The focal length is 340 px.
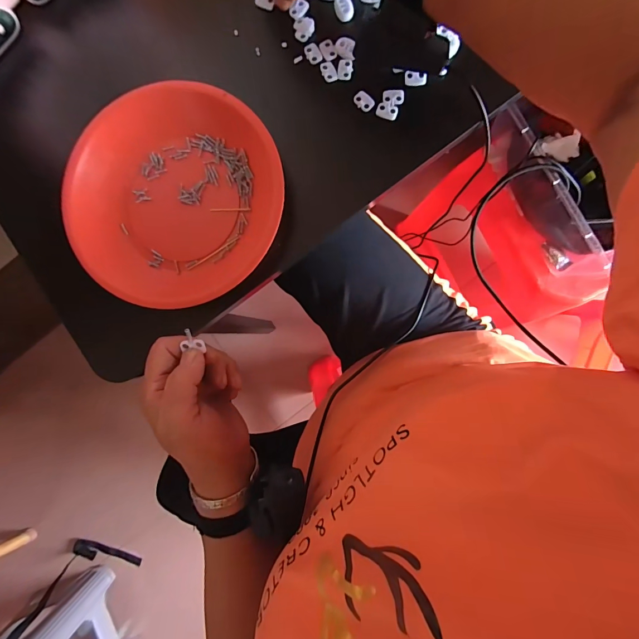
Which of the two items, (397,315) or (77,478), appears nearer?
(397,315)

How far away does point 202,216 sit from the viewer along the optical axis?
0.32m

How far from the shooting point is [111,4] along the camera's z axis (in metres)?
0.38

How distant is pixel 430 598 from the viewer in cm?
15.5

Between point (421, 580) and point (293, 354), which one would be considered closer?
point (421, 580)

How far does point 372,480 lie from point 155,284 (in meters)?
0.25

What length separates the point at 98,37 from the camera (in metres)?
0.39

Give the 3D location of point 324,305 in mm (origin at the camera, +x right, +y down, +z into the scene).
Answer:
(6, -17, 410)

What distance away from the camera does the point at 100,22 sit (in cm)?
38.2

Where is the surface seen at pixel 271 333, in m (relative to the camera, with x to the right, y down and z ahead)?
(-0.149, 0.044, 1.063)

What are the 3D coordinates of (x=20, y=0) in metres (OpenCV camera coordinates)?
(-0.286, -0.305, 0.326)

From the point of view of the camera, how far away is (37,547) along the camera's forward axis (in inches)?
57.42

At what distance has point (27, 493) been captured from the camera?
1.44 metres

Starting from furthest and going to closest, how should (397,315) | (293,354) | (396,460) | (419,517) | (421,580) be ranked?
1. (293,354)
2. (397,315)
3. (396,460)
4. (419,517)
5. (421,580)

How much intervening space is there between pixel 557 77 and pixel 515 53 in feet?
0.10

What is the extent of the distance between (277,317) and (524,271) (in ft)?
2.25

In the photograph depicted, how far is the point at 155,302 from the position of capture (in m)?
0.30

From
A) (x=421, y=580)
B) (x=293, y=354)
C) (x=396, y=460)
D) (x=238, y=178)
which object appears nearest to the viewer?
(x=421, y=580)

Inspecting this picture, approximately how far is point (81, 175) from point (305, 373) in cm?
83.4

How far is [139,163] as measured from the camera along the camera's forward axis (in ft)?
1.07

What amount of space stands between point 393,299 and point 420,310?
35 mm

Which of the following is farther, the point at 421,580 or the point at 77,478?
the point at 77,478

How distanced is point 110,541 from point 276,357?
4.269ft
